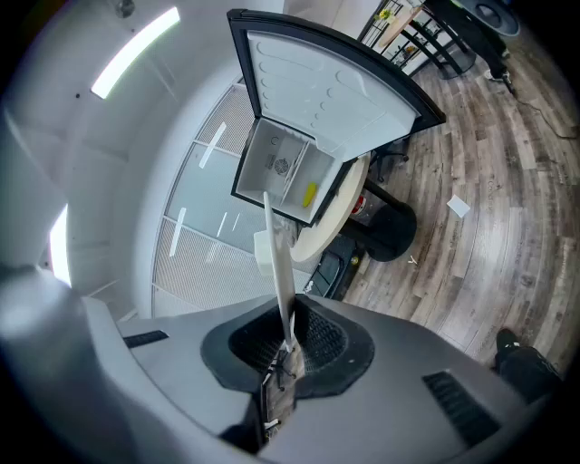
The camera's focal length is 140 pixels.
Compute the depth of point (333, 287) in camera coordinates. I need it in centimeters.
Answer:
129.9 centimeters
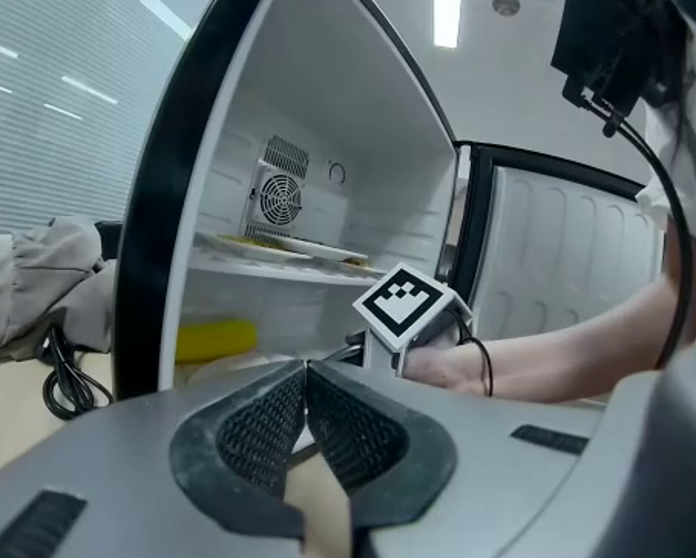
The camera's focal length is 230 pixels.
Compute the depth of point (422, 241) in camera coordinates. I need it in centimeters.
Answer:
39.1 centimeters
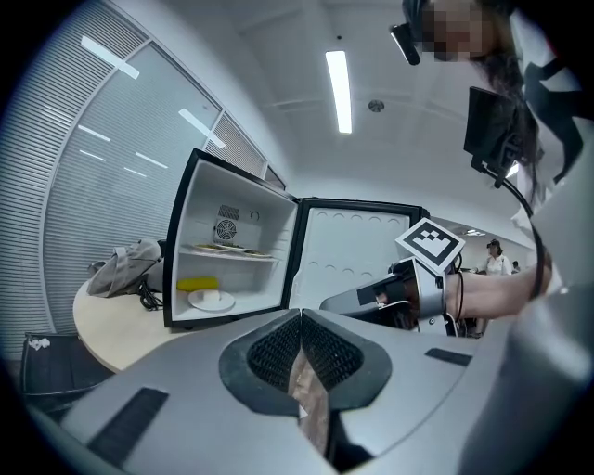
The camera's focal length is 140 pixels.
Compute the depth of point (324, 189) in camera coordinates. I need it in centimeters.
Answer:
293.3 centimeters
